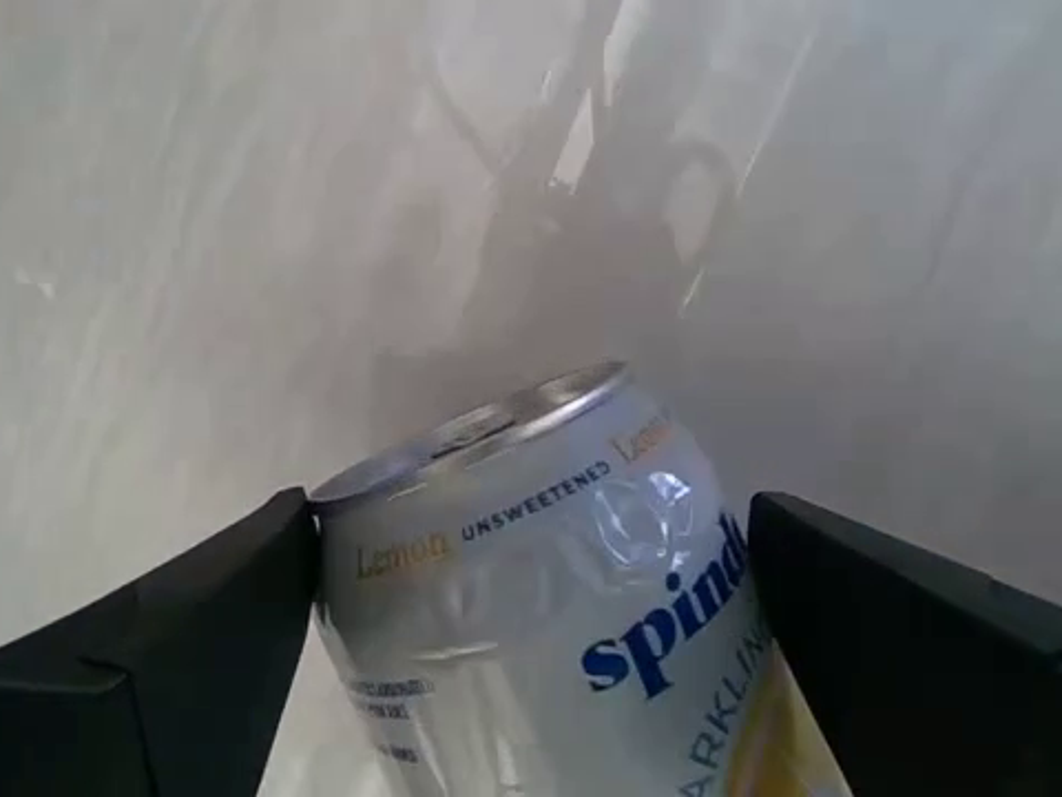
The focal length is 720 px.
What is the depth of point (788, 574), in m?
0.095
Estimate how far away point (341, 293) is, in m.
0.141
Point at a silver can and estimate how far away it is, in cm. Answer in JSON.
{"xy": [607, 578], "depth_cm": 8.7}
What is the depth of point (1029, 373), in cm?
12.3
